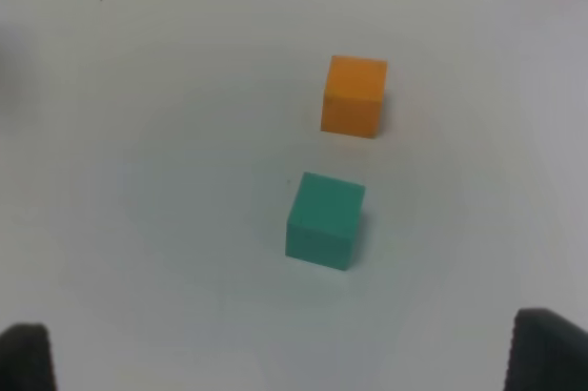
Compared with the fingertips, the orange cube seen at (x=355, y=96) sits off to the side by 7 centimeters right.
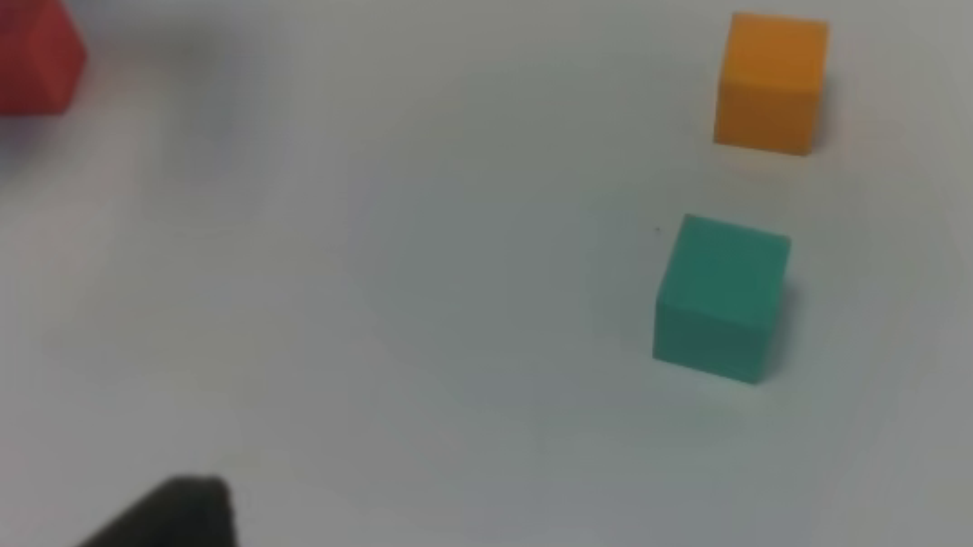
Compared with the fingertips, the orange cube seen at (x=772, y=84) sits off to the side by 8 centimeters right.
